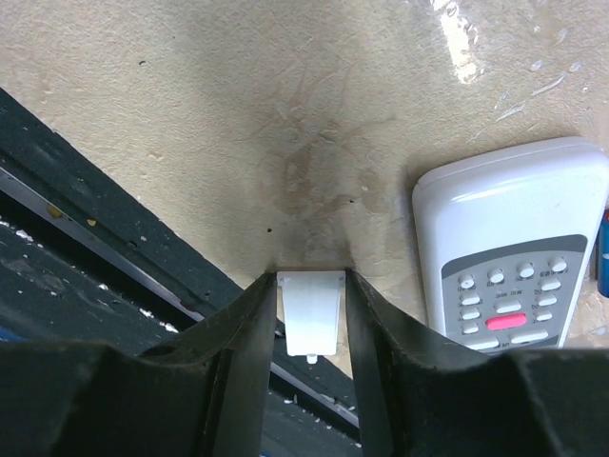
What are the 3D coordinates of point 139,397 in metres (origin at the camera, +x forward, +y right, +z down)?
(0.039, -0.018, 0.017)

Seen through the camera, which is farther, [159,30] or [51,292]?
[51,292]

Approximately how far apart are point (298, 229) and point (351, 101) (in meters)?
0.049

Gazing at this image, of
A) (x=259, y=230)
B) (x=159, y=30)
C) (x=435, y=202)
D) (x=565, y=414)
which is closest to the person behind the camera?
(x=565, y=414)

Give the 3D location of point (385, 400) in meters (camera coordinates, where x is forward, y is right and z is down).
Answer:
(0.063, 0.013, 0.028)

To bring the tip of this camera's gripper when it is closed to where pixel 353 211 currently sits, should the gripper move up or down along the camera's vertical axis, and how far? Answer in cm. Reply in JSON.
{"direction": "up", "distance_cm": 2.5}

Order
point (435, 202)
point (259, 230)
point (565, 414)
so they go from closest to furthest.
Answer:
point (565, 414) < point (435, 202) < point (259, 230)

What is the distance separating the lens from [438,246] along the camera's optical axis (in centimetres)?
11.6

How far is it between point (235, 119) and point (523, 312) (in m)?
0.123

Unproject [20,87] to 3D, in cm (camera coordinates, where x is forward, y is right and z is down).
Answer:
(9.6, -7.6, -3.8)

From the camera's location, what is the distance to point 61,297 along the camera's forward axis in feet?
0.489

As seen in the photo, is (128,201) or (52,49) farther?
(128,201)

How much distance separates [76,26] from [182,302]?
12.1 centimetres

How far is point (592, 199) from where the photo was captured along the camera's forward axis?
105mm

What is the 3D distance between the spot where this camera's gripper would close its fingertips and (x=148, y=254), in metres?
0.070

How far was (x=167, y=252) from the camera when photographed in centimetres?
16.1

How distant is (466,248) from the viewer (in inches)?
4.57

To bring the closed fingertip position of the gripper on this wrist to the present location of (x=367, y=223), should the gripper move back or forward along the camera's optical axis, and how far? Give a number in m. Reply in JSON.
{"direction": "back", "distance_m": 0.019}

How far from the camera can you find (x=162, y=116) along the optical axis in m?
0.102

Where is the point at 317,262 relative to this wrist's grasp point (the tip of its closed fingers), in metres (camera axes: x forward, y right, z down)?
(-0.007, 0.003, -0.007)

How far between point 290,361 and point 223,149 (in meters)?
0.146

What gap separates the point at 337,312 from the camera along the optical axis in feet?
0.532

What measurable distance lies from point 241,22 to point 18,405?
0.281ft

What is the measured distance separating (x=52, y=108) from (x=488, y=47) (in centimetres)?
11.5

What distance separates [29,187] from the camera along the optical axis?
134mm

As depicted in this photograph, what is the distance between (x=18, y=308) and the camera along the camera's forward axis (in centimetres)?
15.3

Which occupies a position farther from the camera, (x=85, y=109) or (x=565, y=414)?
(x=85, y=109)
